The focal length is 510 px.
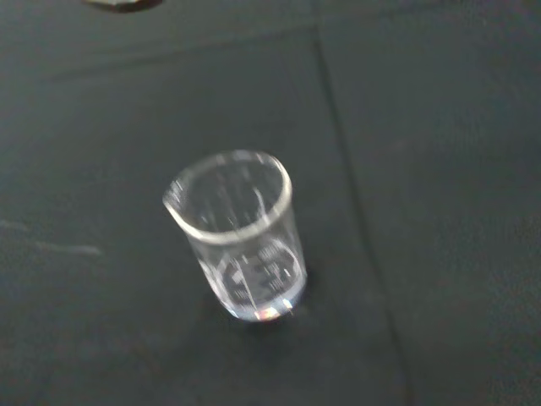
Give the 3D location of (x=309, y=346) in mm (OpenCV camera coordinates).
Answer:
(23, 88, 320)

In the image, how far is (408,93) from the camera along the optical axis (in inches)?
17.96

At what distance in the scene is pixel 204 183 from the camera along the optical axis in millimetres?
322

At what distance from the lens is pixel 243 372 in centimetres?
31.6

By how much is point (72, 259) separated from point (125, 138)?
0.438 feet

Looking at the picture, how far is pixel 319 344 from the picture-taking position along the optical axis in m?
0.320

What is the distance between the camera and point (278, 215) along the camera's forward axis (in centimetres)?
28.5

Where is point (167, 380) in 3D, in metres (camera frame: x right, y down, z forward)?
(-0.065, 0.109, 0.321)

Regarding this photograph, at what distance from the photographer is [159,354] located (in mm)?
333

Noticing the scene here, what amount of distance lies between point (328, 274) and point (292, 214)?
0.216ft

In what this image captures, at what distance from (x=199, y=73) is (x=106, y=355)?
0.989ft

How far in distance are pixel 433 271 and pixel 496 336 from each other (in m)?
0.055

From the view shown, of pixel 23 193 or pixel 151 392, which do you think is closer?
pixel 151 392

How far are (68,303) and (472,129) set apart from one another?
0.335 m

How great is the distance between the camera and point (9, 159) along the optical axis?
0.487 meters

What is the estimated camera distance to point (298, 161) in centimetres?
42.4

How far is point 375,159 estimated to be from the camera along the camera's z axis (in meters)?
0.412

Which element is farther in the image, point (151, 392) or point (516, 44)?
point (516, 44)

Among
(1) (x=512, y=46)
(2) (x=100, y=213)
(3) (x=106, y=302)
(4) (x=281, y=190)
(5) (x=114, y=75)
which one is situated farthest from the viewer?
(5) (x=114, y=75)

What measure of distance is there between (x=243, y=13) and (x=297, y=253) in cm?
36.3

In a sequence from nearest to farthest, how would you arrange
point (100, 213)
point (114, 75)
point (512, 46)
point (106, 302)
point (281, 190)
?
point (281, 190), point (106, 302), point (100, 213), point (512, 46), point (114, 75)

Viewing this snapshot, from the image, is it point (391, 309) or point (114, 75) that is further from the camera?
point (114, 75)

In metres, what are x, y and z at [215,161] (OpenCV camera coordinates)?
(-0.035, -0.026, 0.319)
